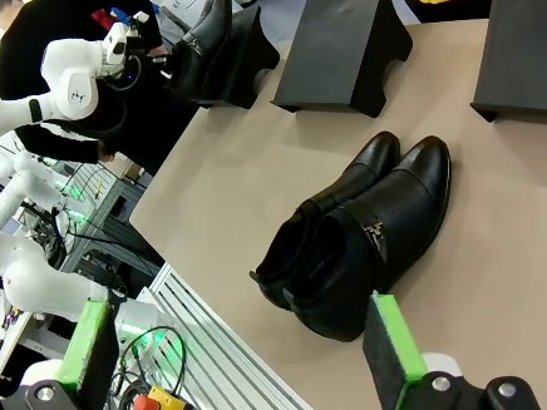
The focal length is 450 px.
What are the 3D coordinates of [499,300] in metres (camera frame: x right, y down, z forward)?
(0.225, 0.095, 0.407)

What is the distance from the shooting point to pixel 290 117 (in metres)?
0.878

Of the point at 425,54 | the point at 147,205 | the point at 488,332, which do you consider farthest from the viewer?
the point at 147,205

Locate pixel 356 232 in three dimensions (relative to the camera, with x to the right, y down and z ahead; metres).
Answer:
(0.089, 0.029, 0.477)

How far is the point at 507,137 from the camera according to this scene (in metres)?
0.491

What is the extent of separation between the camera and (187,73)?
1.001m

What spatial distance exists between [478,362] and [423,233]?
160 mm

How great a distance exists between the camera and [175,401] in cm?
82.7

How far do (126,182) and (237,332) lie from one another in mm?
1516

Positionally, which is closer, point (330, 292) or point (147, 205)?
point (330, 292)

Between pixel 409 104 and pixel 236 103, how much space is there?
0.466m

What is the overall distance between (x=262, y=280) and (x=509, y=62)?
15.08 inches

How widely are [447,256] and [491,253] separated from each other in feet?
0.175

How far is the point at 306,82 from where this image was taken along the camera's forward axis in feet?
2.460

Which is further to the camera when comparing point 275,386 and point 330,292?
point 275,386

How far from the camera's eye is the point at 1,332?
1949 mm

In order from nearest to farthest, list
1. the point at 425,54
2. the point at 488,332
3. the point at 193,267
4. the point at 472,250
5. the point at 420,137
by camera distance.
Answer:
the point at 488,332
the point at 472,250
the point at 420,137
the point at 425,54
the point at 193,267

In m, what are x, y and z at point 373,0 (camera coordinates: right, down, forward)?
(0.163, -0.318, 0.657)

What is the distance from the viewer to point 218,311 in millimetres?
717

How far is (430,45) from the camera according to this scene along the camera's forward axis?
674 millimetres

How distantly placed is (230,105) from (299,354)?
27.04 inches

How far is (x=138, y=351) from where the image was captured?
1033 mm

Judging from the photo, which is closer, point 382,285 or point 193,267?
point 382,285
